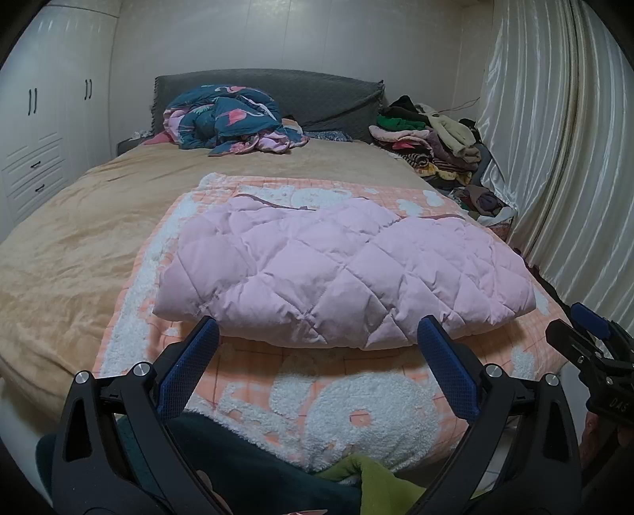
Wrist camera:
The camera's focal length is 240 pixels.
1. Find how much deeper the point at 471,131 is than the point at 260,112 in this image. Report lengths in centimeters. Format: JSON
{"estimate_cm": 42.2}
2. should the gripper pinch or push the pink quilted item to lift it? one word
Pinch
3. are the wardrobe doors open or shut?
The wardrobe doors are shut.
4. Tell me the distance from the camera to the point at 478,139. Report lengths in centimeters. Format: JSON
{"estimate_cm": 166.3}
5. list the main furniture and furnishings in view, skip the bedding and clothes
bed, headboard, wardrobe, curtains
6. Could you check if the peach blanket at 356,400 is closer to the camera than 60 cm? Format: JSON
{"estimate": true}
